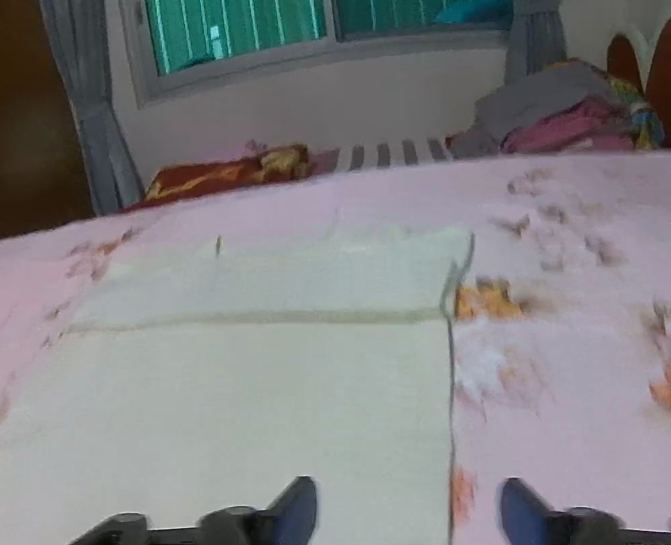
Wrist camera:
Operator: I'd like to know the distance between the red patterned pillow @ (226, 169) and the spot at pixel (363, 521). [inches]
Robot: 62.2
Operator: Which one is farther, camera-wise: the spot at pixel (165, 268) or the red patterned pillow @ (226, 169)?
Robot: red patterned pillow @ (226, 169)
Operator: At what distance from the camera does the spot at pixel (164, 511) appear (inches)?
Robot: 9.7
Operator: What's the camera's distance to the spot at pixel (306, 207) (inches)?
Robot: 24.6
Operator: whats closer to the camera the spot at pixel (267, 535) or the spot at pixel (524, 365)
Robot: spot at pixel (267, 535)
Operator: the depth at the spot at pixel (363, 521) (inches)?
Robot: 8.7
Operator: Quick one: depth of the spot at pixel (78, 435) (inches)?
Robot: 12.5
